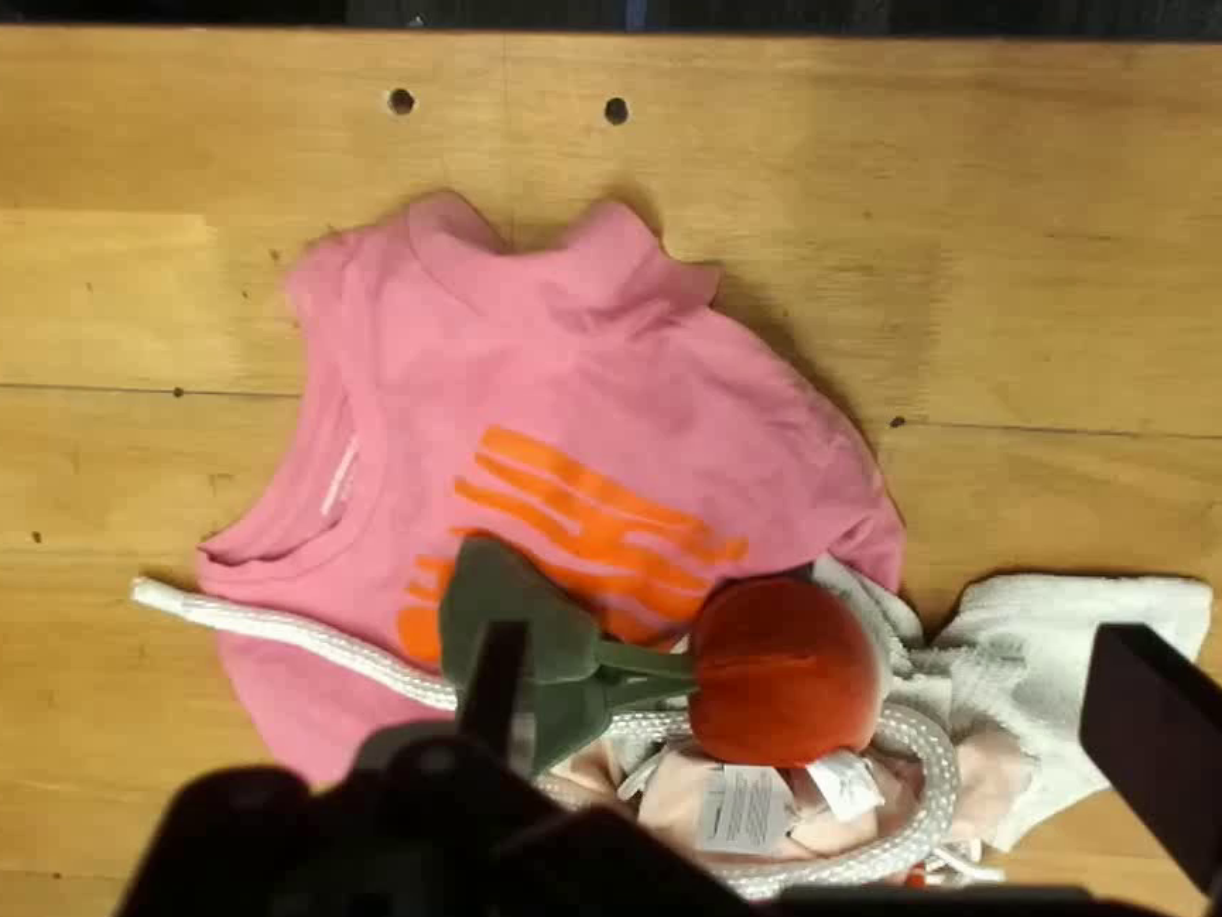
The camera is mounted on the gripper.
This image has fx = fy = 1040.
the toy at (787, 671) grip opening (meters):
0.071
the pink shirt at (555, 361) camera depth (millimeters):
397
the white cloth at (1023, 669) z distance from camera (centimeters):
44.3
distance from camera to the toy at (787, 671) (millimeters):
383
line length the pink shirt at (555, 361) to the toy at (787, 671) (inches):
5.8
